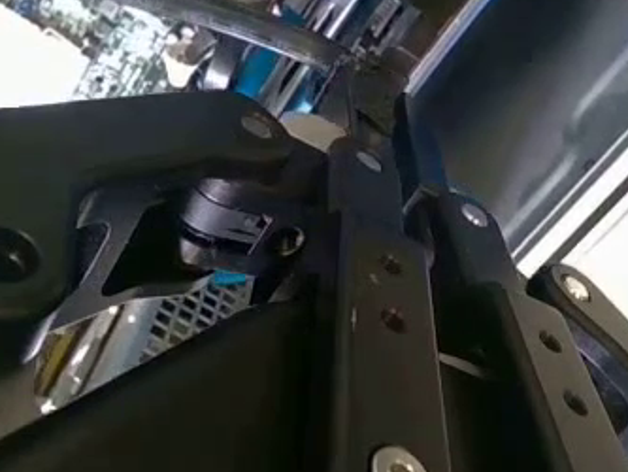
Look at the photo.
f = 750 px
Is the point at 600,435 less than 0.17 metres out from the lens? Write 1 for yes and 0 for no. 1
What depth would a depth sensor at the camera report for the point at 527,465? 0.078 metres
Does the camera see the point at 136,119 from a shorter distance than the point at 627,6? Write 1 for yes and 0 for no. 1
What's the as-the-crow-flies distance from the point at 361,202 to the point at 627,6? 0.143 metres
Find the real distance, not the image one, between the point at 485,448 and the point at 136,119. 0.058 metres
